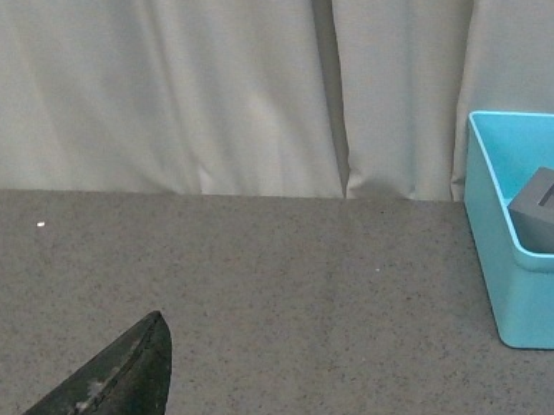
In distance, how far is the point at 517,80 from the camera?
0.543m

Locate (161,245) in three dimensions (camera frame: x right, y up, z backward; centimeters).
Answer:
(-11.2, -3.7, -57.7)

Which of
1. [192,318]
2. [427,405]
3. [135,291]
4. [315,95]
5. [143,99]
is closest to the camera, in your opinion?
[427,405]

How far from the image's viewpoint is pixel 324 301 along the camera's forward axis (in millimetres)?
495

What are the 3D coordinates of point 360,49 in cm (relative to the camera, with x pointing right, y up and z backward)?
(7.7, 14.6, -52.4)

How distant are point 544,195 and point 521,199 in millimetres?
25

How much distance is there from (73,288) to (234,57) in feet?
0.860

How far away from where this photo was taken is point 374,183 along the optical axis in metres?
0.610

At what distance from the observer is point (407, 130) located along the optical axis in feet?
1.914

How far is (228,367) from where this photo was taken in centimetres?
44.0

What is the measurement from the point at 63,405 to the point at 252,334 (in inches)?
15.69

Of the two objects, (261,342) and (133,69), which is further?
(133,69)

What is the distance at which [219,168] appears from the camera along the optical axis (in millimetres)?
640

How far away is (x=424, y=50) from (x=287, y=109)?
0.149m

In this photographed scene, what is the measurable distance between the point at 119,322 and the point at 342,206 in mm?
258

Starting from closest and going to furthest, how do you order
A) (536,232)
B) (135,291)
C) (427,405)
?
(427,405) → (536,232) → (135,291)

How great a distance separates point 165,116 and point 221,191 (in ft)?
0.327

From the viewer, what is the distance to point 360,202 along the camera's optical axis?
626 mm

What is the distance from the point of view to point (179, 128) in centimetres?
62.3

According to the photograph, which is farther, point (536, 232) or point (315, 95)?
point (315, 95)

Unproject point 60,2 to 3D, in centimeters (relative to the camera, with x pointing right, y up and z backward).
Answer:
(-19.5, 18.8, -55.2)

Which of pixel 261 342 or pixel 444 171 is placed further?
pixel 444 171

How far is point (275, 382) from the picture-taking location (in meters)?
0.423
